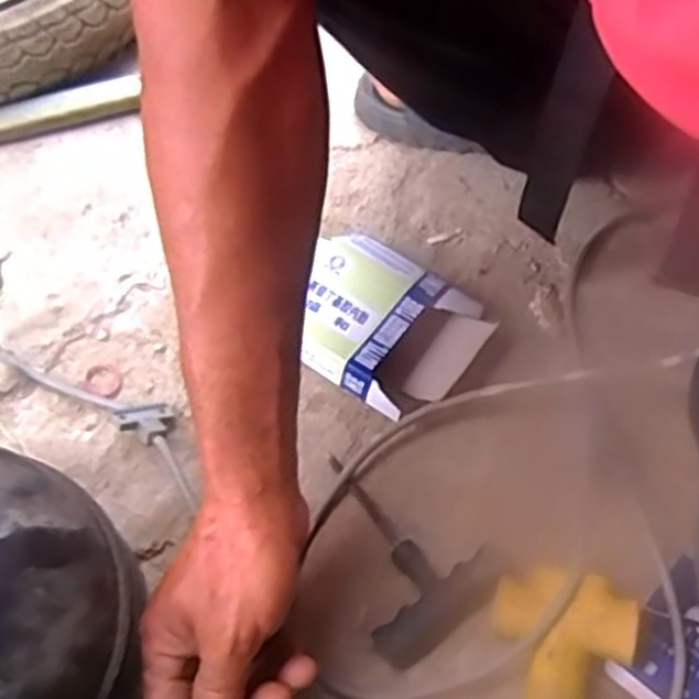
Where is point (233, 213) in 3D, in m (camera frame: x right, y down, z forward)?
(-0.050, -0.061, 0.384)

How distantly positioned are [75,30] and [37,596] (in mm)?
534

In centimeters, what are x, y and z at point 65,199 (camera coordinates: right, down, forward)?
(-22.7, -12.0, 70.8)

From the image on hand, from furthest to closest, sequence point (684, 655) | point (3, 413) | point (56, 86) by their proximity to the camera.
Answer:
1. point (56, 86)
2. point (3, 413)
3. point (684, 655)

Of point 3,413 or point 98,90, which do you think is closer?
point 3,413

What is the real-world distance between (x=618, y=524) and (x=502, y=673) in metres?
0.124

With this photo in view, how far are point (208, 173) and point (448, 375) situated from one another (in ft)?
0.813

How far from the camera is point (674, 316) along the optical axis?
0.598m

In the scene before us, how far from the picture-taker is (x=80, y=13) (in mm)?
734

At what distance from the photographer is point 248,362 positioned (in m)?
0.402

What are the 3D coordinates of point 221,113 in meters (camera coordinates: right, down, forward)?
(-0.053, -0.101, 0.368)

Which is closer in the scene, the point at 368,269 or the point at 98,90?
the point at 368,269

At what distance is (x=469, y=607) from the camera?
1.665 ft

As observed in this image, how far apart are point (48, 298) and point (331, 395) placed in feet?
0.764

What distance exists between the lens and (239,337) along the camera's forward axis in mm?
398

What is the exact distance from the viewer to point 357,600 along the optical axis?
0.527 meters

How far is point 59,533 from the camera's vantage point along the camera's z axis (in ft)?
1.272

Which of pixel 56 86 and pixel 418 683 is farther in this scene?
pixel 56 86

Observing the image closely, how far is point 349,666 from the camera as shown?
0.507 metres

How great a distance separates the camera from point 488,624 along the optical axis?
1.644 ft

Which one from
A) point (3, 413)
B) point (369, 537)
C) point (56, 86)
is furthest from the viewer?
point (56, 86)

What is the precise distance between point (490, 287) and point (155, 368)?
0.840 feet

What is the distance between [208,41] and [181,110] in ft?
0.110
